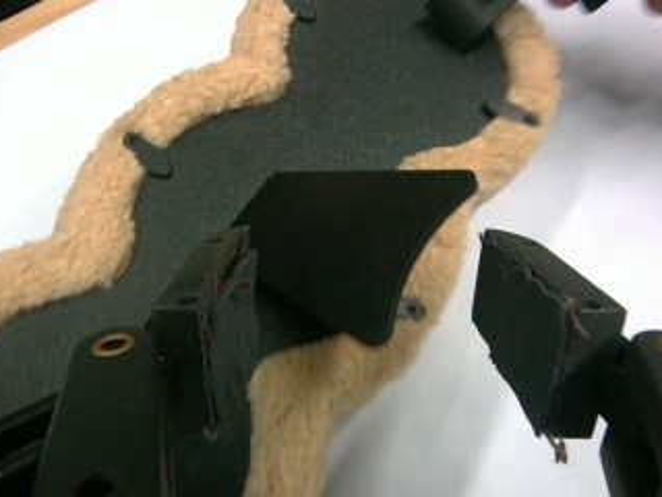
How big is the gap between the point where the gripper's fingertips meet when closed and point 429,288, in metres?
0.06

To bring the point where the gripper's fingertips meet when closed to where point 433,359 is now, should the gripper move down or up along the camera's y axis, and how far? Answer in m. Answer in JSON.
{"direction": "down", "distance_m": 0.035}

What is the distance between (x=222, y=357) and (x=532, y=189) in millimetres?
195

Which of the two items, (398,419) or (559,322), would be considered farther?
(398,419)

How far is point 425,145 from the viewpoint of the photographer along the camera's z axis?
0.628ft

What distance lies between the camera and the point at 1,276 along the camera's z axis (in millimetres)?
163

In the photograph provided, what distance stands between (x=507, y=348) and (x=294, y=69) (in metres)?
0.17

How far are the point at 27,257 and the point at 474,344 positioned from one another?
17.5 centimetres

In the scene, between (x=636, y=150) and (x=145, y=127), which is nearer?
(x=145, y=127)

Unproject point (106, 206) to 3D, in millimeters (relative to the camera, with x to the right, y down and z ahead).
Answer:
(-91, -17, 180)

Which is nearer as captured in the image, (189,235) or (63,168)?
(189,235)

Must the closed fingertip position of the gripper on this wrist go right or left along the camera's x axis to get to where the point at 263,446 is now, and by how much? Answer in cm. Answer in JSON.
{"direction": "left", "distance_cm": 2.9}

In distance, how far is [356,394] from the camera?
0.488 ft

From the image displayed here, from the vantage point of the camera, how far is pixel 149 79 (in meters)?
0.29

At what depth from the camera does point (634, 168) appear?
22.9cm

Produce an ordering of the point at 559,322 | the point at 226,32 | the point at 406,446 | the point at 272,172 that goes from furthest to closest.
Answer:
1. the point at 226,32
2. the point at 272,172
3. the point at 406,446
4. the point at 559,322

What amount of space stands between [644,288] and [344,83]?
157 millimetres

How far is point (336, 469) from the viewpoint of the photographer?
15.2 centimetres

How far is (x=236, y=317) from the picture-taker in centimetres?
8.3

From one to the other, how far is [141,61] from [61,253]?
0.19m

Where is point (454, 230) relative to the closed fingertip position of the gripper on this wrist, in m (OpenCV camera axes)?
(0.039, -0.014, 0.057)

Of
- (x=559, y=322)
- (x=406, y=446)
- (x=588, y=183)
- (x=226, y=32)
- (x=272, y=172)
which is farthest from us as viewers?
(x=226, y=32)

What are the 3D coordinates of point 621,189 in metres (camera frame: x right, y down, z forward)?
(0.143, -0.029, 0.221)

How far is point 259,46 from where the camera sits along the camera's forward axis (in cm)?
21.4

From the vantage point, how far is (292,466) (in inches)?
5.39

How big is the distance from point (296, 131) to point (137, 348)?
0.15 metres

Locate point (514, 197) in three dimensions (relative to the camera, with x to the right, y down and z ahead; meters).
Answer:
(0.089, -0.025, 0.220)
